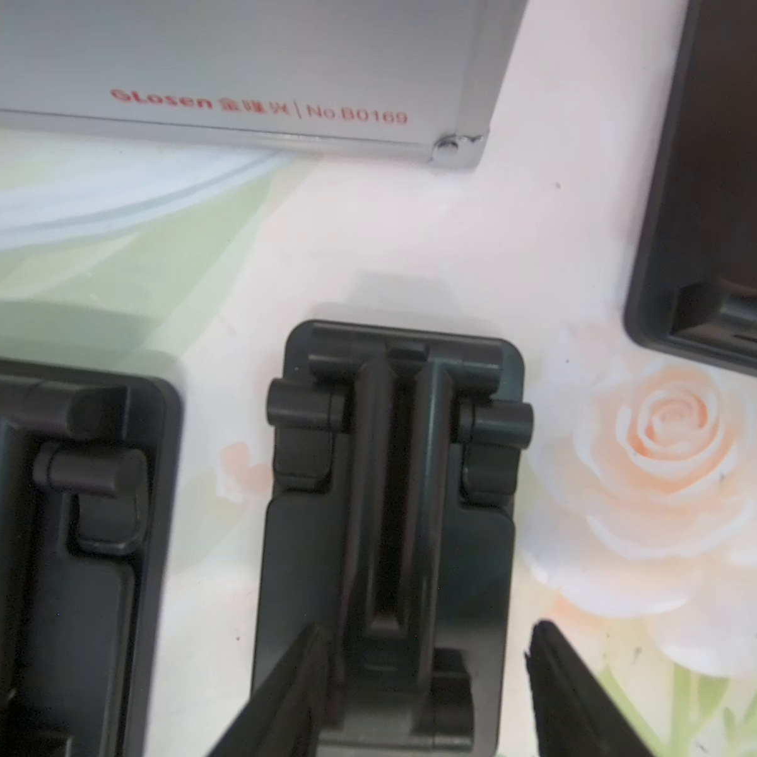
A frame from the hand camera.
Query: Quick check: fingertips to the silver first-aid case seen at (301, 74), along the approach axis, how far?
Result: Still 5.0 centimeters.
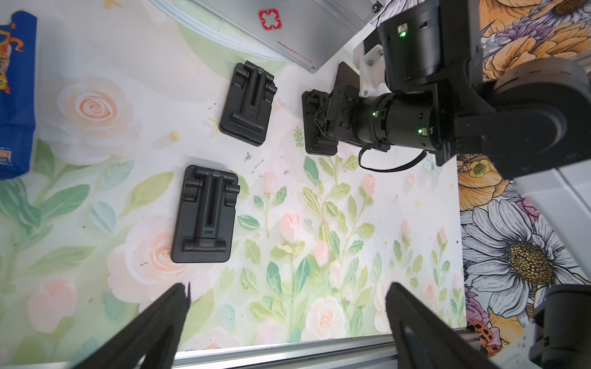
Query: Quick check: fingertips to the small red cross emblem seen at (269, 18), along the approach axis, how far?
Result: Still 33.1 centimeters.
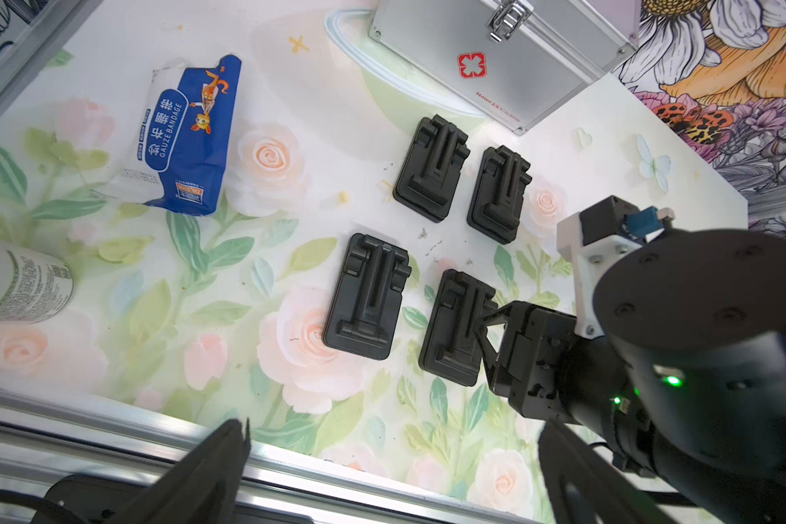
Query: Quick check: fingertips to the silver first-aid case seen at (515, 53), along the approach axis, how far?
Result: Still 35.2 centimeters.
